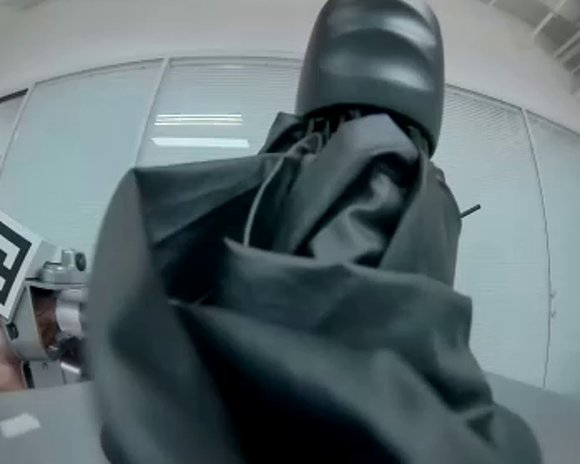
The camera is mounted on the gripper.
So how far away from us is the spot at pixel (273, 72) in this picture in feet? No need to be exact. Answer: 4ft
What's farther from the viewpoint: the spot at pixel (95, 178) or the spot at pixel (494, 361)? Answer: the spot at pixel (95, 178)
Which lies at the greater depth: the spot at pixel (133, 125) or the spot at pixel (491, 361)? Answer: the spot at pixel (133, 125)
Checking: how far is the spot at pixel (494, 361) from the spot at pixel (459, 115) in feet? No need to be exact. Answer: 5ft
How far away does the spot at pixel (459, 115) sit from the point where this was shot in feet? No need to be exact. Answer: 4ft
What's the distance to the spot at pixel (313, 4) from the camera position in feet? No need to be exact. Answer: 5ft
